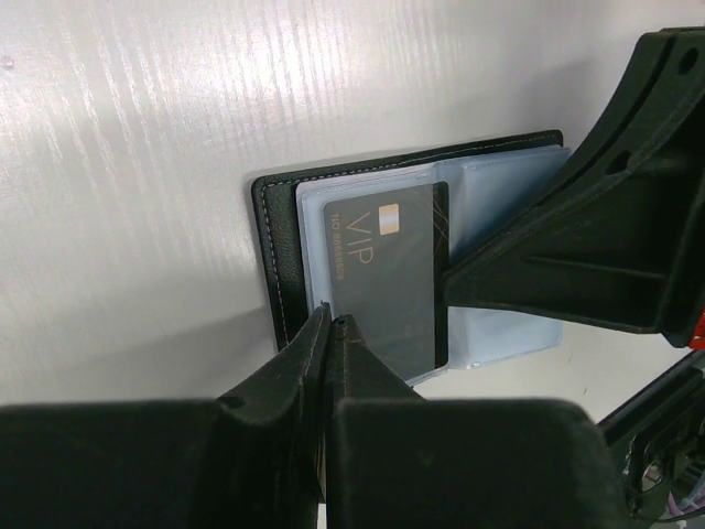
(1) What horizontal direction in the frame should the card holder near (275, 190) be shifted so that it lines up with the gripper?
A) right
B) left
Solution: A) right
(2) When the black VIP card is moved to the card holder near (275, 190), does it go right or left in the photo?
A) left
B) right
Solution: A) left
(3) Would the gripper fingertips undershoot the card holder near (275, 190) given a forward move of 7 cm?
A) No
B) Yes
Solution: A) No
